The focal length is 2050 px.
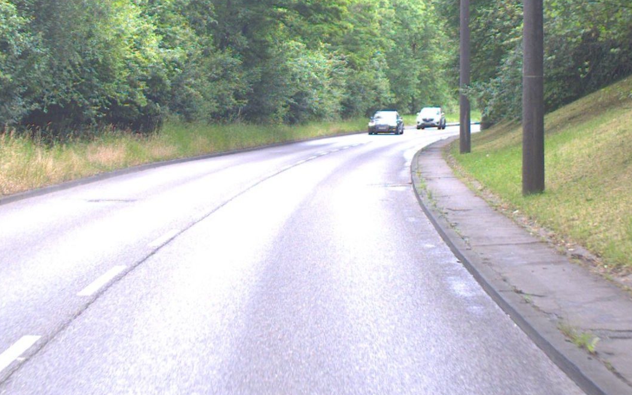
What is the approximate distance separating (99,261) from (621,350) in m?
8.81

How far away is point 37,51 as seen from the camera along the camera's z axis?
41.8 metres

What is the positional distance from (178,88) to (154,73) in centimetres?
1123

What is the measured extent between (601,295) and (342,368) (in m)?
4.39

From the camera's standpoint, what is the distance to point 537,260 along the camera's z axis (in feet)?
64.5

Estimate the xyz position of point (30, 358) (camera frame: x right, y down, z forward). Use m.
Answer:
(-1.73, 0.97, 12.42)

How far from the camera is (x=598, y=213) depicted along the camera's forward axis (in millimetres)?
23732

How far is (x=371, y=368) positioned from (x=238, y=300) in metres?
4.38

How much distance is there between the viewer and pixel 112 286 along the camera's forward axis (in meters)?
17.4

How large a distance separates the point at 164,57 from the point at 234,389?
41.1 metres

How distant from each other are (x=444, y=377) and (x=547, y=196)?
59.2 feet

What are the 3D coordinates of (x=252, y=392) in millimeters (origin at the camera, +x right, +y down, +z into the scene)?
(-343, 1046, 11097)

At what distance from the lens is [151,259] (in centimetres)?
2049

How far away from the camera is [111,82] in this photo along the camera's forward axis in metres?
49.1

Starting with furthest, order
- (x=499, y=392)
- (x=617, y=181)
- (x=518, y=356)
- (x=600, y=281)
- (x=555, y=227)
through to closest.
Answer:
(x=617, y=181) → (x=555, y=227) → (x=600, y=281) → (x=518, y=356) → (x=499, y=392)

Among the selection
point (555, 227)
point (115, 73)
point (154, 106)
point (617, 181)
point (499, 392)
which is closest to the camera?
point (499, 392)

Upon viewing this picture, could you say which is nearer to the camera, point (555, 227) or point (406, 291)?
point (406, 291)

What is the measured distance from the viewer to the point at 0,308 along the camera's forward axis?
15.5 m

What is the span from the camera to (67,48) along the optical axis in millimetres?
44140

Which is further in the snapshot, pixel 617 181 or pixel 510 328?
pixel 617 181

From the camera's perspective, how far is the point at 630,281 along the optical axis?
1704cm

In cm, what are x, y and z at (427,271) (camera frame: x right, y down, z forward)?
(105, 70, 1950)

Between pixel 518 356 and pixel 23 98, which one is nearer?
pixel 518 356
